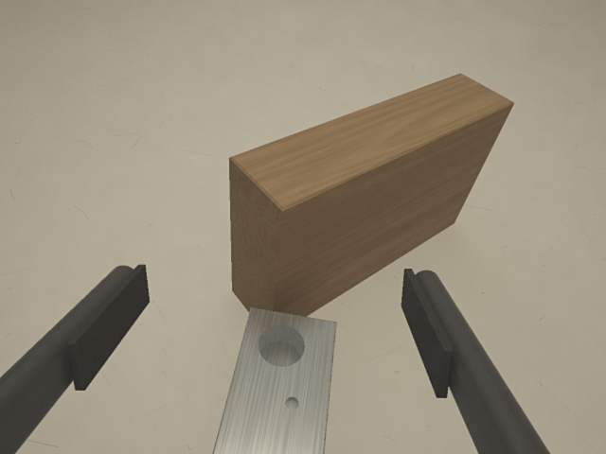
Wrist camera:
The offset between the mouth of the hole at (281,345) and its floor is 1.4 cm.
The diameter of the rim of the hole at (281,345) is 1.9 cm.
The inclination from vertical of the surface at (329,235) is 0 degrees.
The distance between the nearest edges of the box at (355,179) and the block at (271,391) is 0.8 cm.
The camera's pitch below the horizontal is 46 degrees.
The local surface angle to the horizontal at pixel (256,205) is 90 degrees.
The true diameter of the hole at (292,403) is 0.5 cm.
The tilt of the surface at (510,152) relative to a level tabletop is 0 degrees.
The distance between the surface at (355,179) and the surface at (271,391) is 8.7 cm.
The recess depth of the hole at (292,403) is 0.3 cm.
